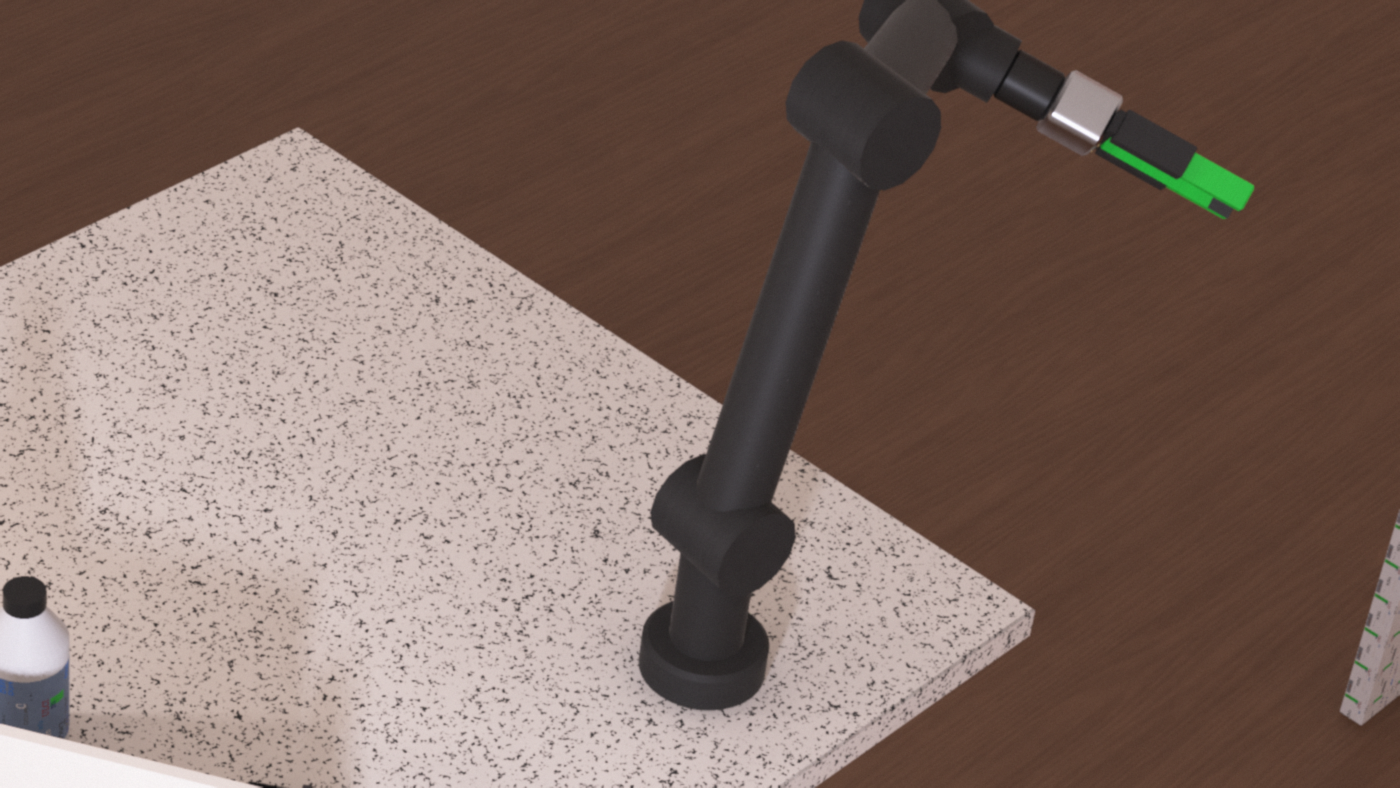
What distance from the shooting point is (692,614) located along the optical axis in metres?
2.66

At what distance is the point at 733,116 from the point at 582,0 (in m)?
0.34

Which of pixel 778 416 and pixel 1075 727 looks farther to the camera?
pixel 1075 727

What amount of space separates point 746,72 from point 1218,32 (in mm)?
730

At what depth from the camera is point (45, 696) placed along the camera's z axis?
252.7 centimetres

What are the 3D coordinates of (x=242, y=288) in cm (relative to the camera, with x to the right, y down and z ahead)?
(-38.1, -8.8, 303.3)

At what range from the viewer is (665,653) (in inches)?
105.59

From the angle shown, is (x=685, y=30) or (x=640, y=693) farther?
(x=685, y=30)

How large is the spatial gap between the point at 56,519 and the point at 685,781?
0.54 metres

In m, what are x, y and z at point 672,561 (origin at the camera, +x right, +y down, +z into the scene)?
(-0.021, 0.130, 2.819)

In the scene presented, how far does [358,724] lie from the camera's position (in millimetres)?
2638

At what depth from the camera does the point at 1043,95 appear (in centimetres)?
282.5

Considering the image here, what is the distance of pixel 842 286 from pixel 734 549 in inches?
8.33

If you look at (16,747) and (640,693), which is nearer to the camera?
(16,747)

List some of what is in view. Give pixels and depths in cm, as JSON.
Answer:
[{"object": "bottle", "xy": [33, 661], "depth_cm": 250.4}]

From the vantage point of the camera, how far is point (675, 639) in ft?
8.81

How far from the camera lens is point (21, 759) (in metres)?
2.43

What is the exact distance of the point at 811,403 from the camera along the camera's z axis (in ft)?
14.77
